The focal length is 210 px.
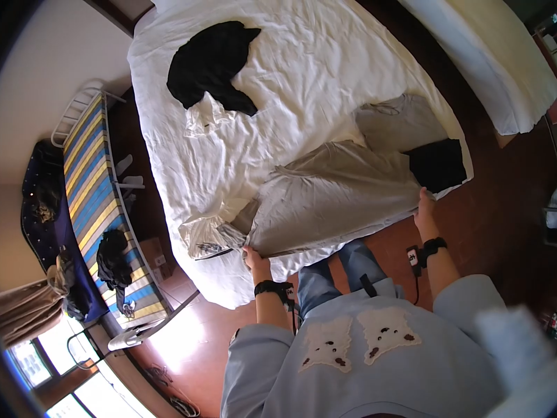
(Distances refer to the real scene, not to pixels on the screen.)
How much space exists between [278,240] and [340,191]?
8.22 inches

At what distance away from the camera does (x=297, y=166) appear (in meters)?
0.59

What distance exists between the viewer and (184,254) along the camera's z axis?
0.77 meters

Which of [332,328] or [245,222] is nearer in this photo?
[332,328]

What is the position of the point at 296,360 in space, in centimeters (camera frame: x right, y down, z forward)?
(1.9, 21.5, 24.8)

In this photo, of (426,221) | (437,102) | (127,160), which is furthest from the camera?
(127,160)

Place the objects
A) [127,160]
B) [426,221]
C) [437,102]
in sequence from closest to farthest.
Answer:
1. [426,221]
2. [437,102]
3. [127,160]

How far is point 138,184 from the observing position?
138.4 centimetres

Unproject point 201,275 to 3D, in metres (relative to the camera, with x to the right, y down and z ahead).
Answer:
(-0.295, 0.249, 0.745)

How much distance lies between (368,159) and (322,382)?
55.6 centimetres

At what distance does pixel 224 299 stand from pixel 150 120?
0.82 meters

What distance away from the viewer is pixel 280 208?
586 mm

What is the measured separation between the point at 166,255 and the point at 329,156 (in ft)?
4.66

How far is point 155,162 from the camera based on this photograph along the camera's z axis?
779 mm

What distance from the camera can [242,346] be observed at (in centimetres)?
30.0

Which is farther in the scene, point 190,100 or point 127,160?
point 127,160

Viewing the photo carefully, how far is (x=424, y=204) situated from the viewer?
0.43 metres

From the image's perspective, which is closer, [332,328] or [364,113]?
[332,328]

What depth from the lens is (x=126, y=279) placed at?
1.04 metres

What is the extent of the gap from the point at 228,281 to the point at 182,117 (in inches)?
25.76

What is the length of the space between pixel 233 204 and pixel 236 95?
406 mm

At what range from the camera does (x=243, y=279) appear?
27.75 inches

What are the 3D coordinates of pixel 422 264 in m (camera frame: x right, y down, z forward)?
(0.324, 0.130, 0.393)
